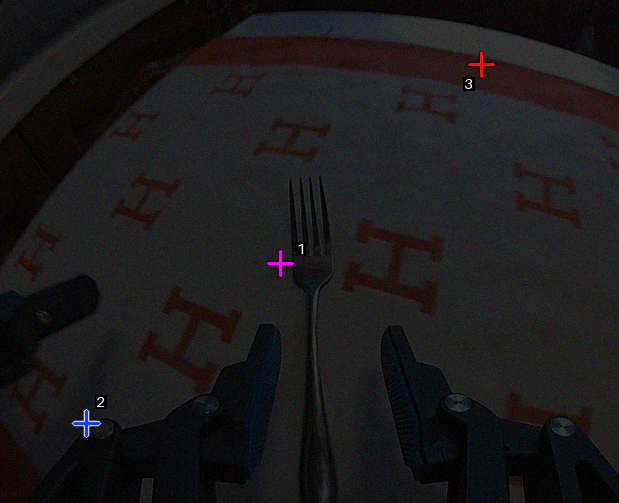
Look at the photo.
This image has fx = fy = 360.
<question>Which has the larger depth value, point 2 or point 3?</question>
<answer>Point 3.</answer>
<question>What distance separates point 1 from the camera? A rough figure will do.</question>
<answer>I'd estimate 18 cm.</answer>
